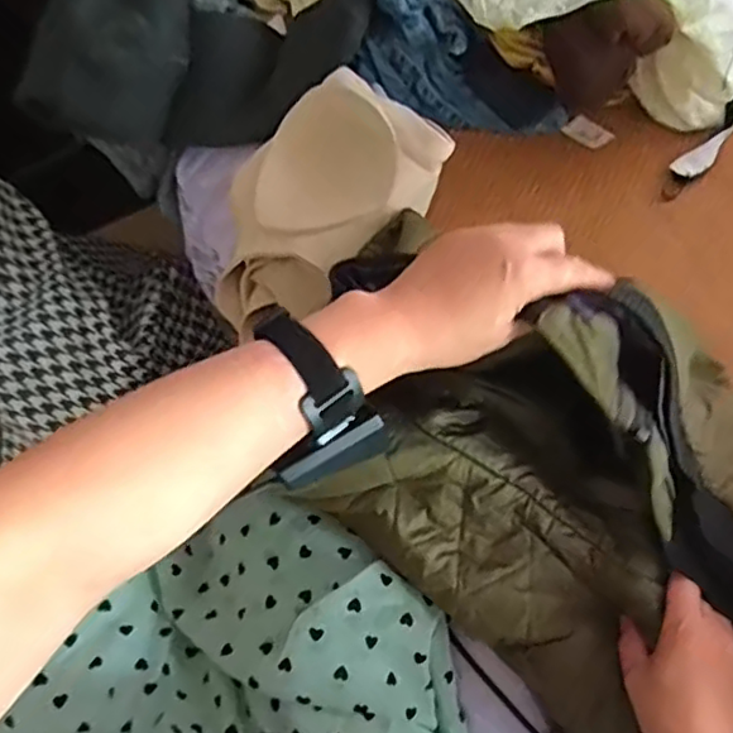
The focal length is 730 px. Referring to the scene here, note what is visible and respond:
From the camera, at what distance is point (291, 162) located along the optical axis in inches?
26.55

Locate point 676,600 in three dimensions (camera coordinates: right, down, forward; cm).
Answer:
(20.4, 15.4, 44.7)

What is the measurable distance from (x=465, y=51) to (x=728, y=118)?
0.250 metres

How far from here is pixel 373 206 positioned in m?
0.615

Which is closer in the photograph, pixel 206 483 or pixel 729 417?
pixel 206 483

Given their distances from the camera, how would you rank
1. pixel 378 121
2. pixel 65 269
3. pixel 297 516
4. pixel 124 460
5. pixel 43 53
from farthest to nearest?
pixel 65 269
pixel 43 53
pixel 378 121
pixel 297 516
pixel 124 460

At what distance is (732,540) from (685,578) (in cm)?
4.0

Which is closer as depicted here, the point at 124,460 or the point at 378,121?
the point at 124,460

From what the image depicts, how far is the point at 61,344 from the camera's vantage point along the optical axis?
2.798 ft

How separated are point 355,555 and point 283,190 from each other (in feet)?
1.068

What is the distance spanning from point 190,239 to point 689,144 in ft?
1.693

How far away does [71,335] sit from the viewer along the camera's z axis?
861 mm

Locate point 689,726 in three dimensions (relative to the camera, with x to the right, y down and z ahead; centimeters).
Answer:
(19.6, 21.8, 40.3)

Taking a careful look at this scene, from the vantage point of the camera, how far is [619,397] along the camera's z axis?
1.404 ft

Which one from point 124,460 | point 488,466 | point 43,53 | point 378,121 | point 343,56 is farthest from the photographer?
point 43,53

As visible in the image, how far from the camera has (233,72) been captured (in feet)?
2.565

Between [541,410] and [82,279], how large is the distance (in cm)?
61.2

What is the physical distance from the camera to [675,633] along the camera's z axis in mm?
430

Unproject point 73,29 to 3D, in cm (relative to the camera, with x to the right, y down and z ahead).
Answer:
(-25.3, -29.1, 72.5)

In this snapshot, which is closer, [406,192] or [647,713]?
[647,713]

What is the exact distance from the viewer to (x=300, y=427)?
1.287 ft

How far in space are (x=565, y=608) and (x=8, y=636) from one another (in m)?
0.342

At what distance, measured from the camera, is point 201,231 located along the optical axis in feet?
2.612
